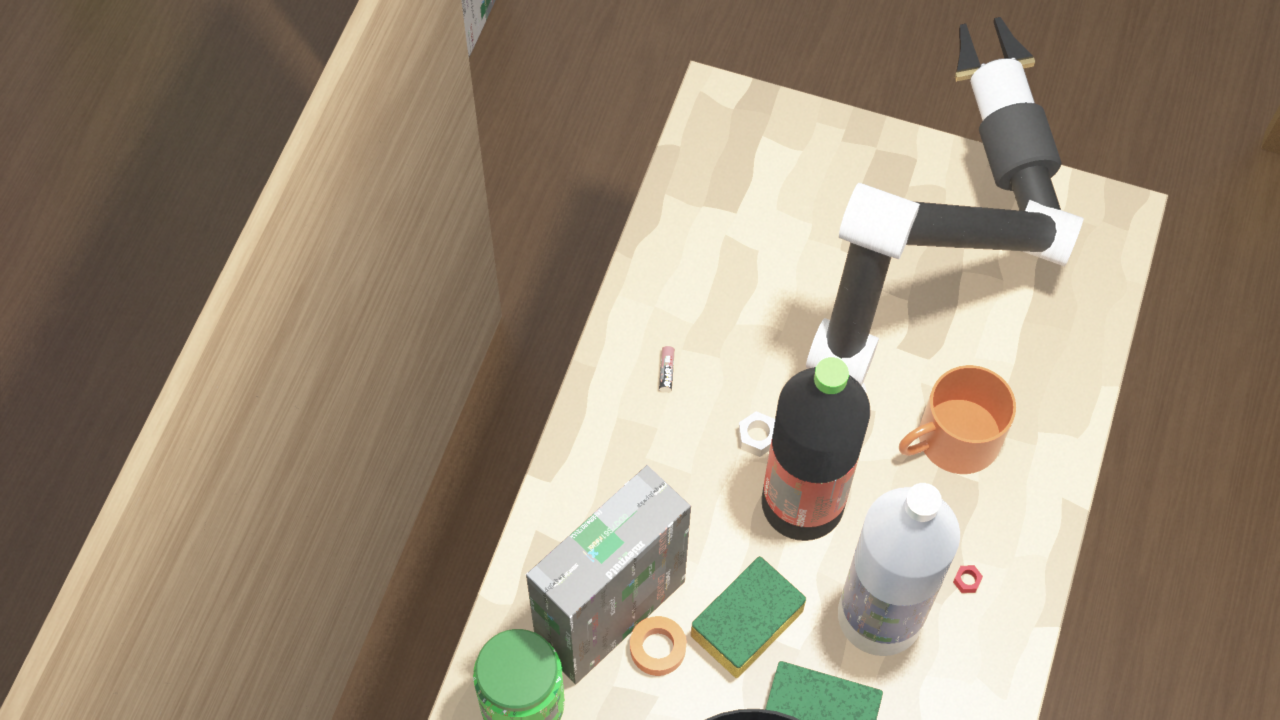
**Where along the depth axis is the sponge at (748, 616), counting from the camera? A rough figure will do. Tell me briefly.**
1.9 metres, roughly.

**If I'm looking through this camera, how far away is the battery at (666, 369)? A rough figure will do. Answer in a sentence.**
The battery at (666, 369) sits about 2.0 metres away.

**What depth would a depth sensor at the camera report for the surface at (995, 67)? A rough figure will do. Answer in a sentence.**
I'd estimate 2.0 metres.

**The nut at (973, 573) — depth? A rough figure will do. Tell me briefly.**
Close to 1.9 metres.

